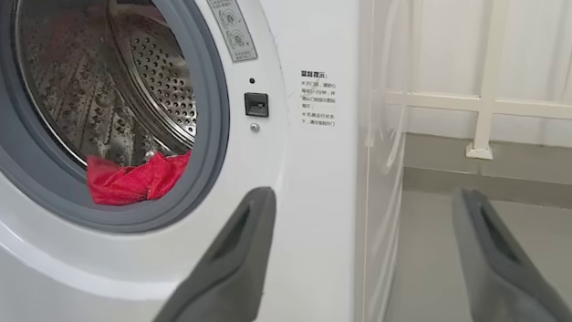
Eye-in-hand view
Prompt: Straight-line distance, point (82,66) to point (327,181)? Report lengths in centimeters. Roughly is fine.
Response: approx. 62 centimeters

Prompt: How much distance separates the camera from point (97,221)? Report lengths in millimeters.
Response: approx. 559 millimeters

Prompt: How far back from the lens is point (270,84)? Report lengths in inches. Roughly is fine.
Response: approx. 16 inches

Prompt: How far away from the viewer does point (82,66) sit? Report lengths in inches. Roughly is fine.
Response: approx. 33 inches

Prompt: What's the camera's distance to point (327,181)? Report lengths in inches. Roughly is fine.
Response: approx. 16 inches

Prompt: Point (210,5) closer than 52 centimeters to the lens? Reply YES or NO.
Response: YES

